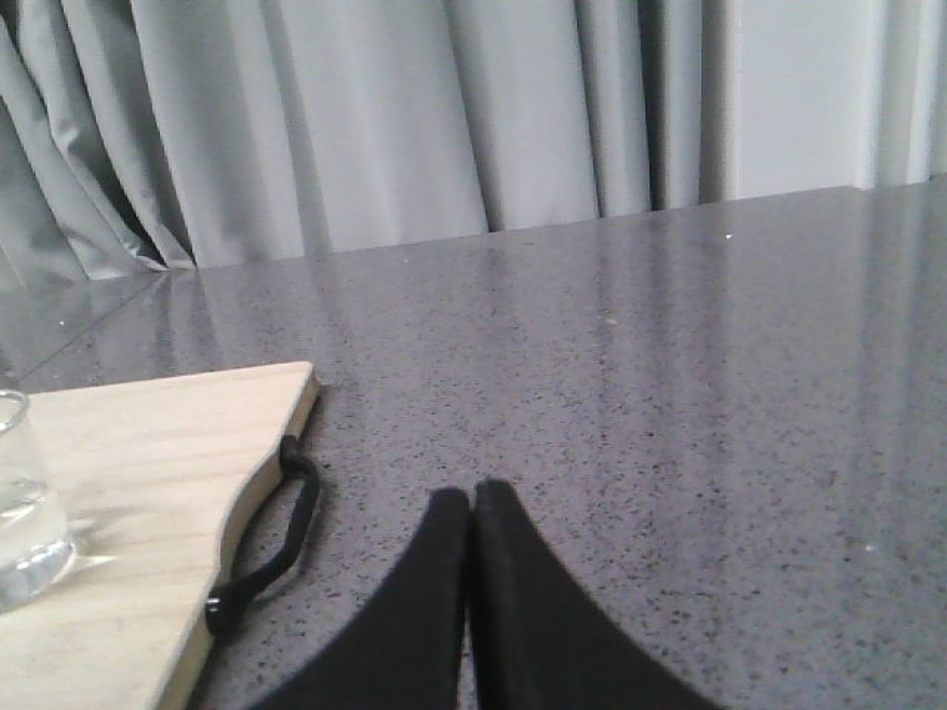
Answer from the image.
Along the direction of approach, how far does the black strap handle located at [228, 599] lie ahead of the tips?
Answer: Roughly 94 millimetres
How much does the wrist need to advance for the fingertips to be even with the pale wooden board located at [166, 466]?
Answer: Roughly 177 millimetres
Give the two-axis move, ignoring depth, that centers the gripper on the black strap handle located at [228, 599].
Answer: Left: 80 millimetres and down: 91 millimetres
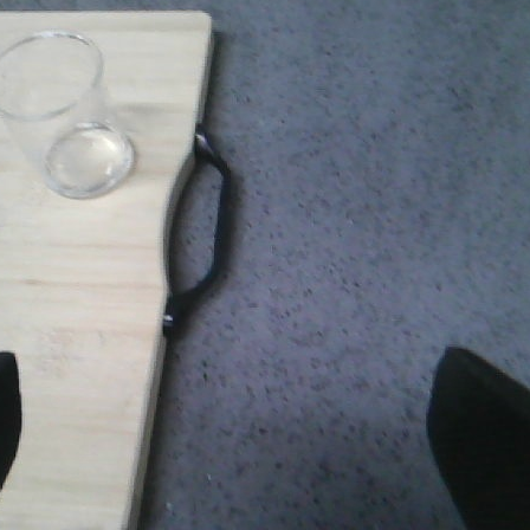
Along the direction of approach, how far does the black strap handle located at [179, 304] lie ahead of the tips?
Answer: Roughly 118 millimetres
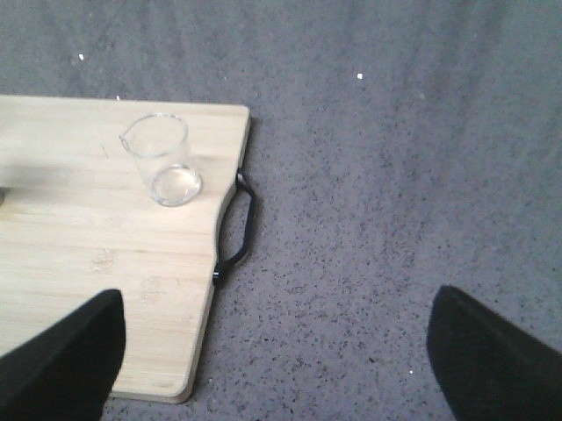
Along the direction of approach, how far does the pale wooden board located at [82, 228] lie ahead of the tips?
Answer: Roughly 217 millimetres
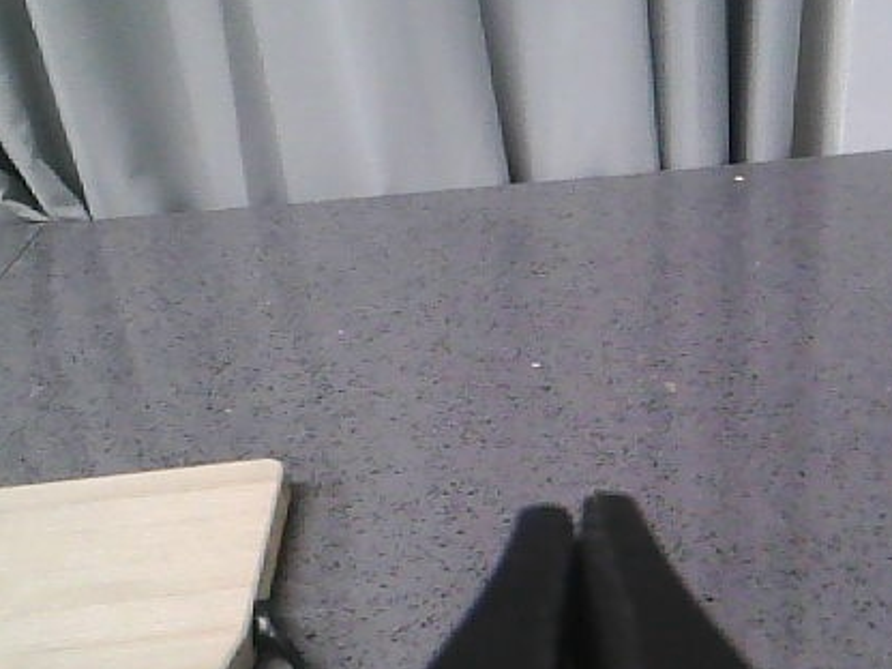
Along the direction of approach, how far does the pale wooden board located at [91, 597] lie ahead of the tips?
Answer: Roughly 225 millimetres
